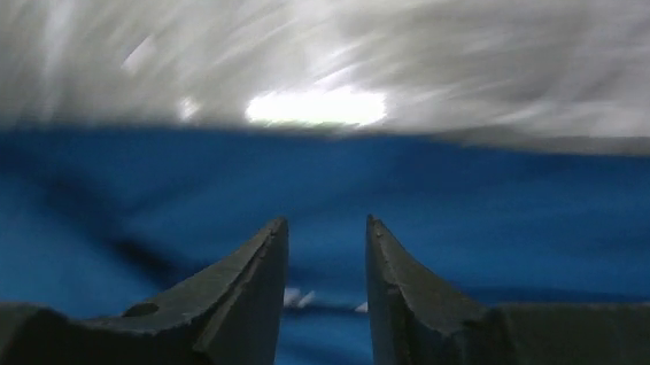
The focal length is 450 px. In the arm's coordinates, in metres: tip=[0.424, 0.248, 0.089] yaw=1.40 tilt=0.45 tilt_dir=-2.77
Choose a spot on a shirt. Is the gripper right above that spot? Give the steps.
Shirt: pixel (539, 219)
Where the gripper would land: (367, 142)
Error right in the picture ≈ 0.080 m
Error up in the picture ≈ -0.031 m
Picture right, in the arm's axes = (cos(yaw), sin(yaw)) = (cos(1.40), sin(1.40)) = (0.170, 0.985)
Picture up, in the arm's axes = (-sin(yaw), cos(yaw)) = (-0.985, 0.170)
Move = error right × picture right + error up × picture up = 0.080 × (0.170, 0.985) + (-0.031) × (-0.985, 0.170) = (0.044, 0.074) m
Target = tip + move = (0.424, 0.248) + (0.044, 0.074) = (0.468, 0.322) m
Distance to move = √(0.044² + 0.074²) = 0.086 m
Lined up (within 0.02 m)? 0.086 ≥ 0.02, so no
